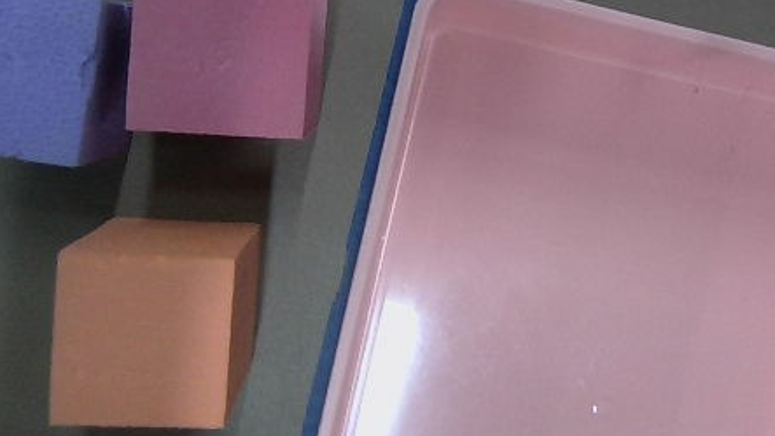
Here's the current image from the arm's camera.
Width-wise, the orange cube comes in at 7.1 cm.
